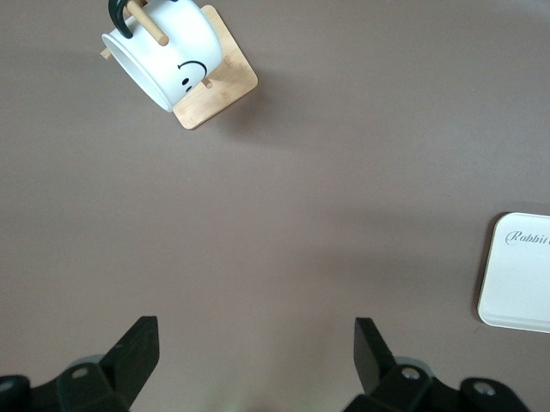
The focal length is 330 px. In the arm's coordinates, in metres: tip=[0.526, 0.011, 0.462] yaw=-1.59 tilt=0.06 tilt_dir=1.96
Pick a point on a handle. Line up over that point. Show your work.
Handle: pixel (117, 16)
Spot straight below the gripper: (285, 215)
Error right in the image: about -0.134 m
Error up in the image: about 0.218 m
Image right, in the arm's axes = (cos(yaw), sin(yaw)) = (cos(-1.59), sin(-1.59)) = (-0.019, -1.000)
Image up, in the arm's axes = (-sin(yaw), cos(yaw)) = (1.000, -0.019)
Move = error right * image right + error up * image up = -0.134 * (-0.019, -1.000) + 0.218 * (1.000, -0.019) = (0.221, 0.130) m
Target = tip + move = (0.526, 0.011) + (0.221, 0.130) = (0.747, 0.141) m
Distance to move = sqrt(0.221^2 + 0.130^2) = 0.256 m
Lined up already (within 0.02 m)? 0.256 >= 0.02, so no
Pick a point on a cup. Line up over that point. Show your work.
Cup: pixel (167, 70)
Spot straight below the gripper: (285, 215)
Error right in the image: about -0.103 m
Error up in the image: about 0.181 m
Image right, in the arm's axes = (cos(yaw), sin(yaw)) = (cos(-1.59), sin(-1.59)) = (-0.019, -1.000)
Image up, in the arm's axes = (-sin(yaw), cos(yaw)) = (1.000, -0.019)
Move = error right * image right + error up * image up = -0.103 * (-0.019, -1.000) + 0.181 * (1.000, -0.019) = (0.183, 0.100) m
Target = tip + move = (0.526, 0.011) + (0.183, 0.100) = (0.709, 0.111) m
Distance to move = sqrt(0.183^2 + 0.100^2) = 0.209 m
Lined up already (within 0.02 m)? 0.209 >= 0.02, so no
